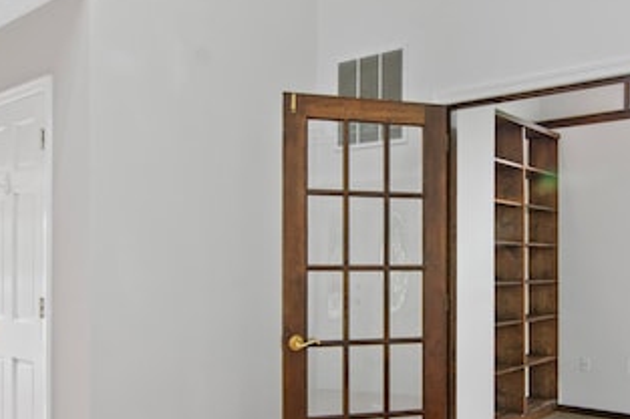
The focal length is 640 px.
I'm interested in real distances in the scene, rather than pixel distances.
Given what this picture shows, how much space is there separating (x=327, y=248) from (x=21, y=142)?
5.30 ft

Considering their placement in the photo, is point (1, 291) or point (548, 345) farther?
point (548, 345)

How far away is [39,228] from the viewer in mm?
3370

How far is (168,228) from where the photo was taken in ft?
10.7

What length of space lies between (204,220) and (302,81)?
1114 mm

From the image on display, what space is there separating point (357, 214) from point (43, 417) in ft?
5.95

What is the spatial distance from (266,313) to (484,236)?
1.41m

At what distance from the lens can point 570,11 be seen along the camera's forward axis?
2862 millimetres

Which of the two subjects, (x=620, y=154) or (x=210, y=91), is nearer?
(x=210, y=91)

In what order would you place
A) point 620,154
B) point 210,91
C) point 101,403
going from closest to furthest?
1. point 101,403
2. point 210,91
3. point 620,154

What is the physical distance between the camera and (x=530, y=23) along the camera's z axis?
9.91 ft

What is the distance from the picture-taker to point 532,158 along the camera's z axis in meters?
5.71

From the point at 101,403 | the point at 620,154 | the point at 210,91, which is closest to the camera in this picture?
the point at 101,403

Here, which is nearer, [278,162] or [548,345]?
[278,162]

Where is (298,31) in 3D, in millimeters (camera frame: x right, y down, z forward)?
(-66, -1039, 3987)

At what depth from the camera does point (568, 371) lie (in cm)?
562

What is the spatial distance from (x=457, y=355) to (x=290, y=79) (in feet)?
6.17

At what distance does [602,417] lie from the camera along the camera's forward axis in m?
5.30

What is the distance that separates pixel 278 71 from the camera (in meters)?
3.84

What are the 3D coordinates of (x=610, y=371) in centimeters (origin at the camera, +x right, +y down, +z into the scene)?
(269, 146, 532)

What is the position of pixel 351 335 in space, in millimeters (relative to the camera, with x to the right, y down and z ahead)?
(190, 641, 3199)

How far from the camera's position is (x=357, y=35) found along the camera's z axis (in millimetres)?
3851

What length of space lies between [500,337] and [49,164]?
3344mm
